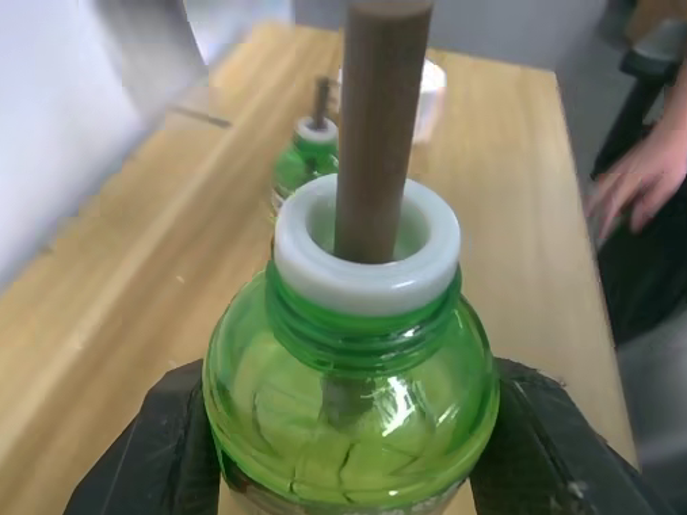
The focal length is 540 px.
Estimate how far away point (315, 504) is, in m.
0.070
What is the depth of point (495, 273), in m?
0.289
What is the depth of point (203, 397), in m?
0.077
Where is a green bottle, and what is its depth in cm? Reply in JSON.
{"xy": [351, 376], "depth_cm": 6.5}
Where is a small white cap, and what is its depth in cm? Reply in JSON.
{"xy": [401, 285], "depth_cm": 5.8}
